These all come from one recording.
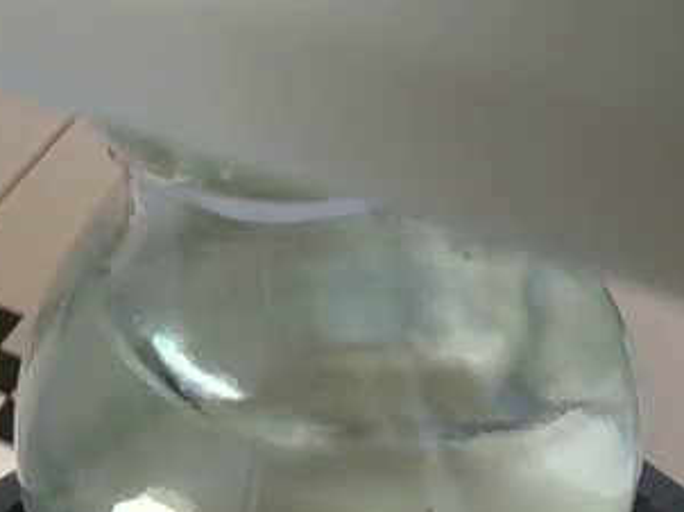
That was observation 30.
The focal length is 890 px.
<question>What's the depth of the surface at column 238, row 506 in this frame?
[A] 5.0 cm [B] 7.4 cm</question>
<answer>[B] 7.4 cm</answer>
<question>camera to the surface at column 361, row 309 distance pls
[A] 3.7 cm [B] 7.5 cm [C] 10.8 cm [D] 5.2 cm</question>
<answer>[B] 7.5 cm</answer>
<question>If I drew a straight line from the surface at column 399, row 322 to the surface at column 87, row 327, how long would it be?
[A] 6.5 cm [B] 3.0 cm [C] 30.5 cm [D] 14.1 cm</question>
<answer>[B] 3.0 cm</answer>
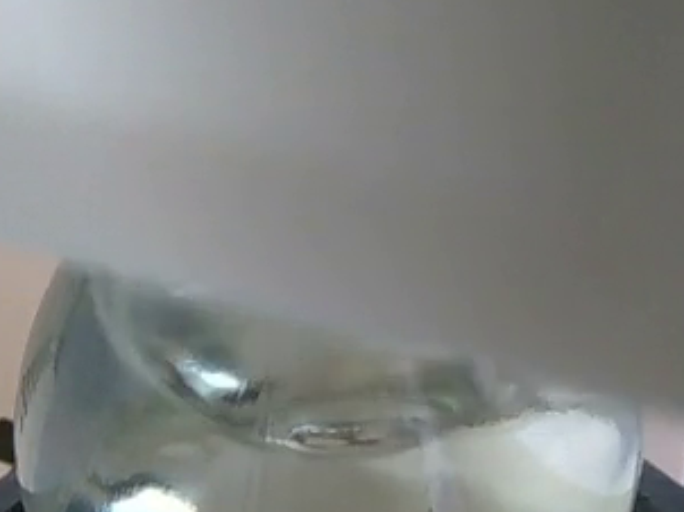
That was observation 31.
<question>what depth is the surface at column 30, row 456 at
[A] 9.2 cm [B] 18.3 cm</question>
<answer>[A] 9.2 cm</answer>
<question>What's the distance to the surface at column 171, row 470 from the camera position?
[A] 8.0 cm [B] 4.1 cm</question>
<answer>[A] 8.0 cm</answer>
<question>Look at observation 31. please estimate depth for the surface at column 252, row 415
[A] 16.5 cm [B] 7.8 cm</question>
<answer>[B] 7.8 cm</answer>
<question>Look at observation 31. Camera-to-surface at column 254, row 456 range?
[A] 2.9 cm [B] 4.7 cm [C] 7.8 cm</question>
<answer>[C] 7.8 cm</answer>
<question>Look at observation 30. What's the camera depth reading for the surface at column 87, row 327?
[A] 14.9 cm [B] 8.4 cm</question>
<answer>[B] 8.4 cm</answer>
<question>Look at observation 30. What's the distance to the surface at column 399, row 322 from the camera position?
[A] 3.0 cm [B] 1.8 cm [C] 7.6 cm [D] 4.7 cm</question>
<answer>[C] 7.6 cm</answer>
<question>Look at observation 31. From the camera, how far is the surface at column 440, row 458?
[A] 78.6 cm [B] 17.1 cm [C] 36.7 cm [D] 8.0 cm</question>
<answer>[D] 8.0 cm</answer>
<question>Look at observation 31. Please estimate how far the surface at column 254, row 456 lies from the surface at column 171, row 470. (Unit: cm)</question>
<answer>0.8 cm</answer>
